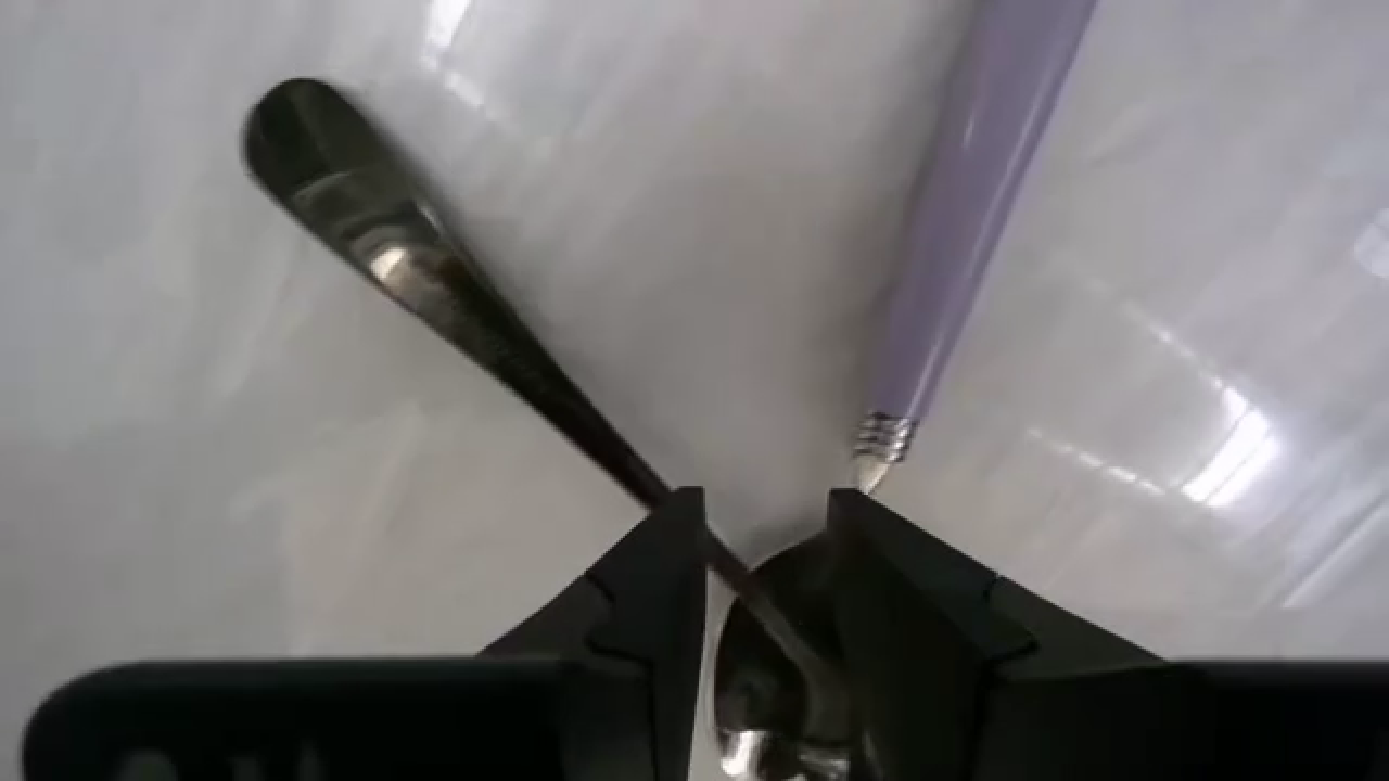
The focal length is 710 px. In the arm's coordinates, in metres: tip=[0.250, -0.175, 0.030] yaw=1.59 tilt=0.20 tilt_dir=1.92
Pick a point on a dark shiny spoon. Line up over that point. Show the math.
Dark shiny spoon: at (435, 274)
Going straight down, the gripper lands at: (706, 422)
Gap right in the image ≈ -0.052 m
Gap up in the image ≈ 0.035 m
Image right, in the arm's axes = (cos(yaw), sin(yaw)) = (cos(1.59), sin(1.59)) = (-0.019, 1.000)
Image up, in the arm's axes = (-sin(yaw), cos(yaw)) = (-1.000, -0.019)
Move = gap right * image right + gap up * image up = -0.052 * (-0.019, 1.000) + 0.035 * (-1.000, -0.019) = (-0.034, -0.053) m
Goal = tip + move = (0.250, -0.175) + (-0.034, -0.053) = (0.216, -0.228) m
Length of the move = sqrt((-0.034)^2 + (-0.053)^2) = 0.063 m
Already lined up (within 0.02 m)? 0.063 >= 0.02, so no
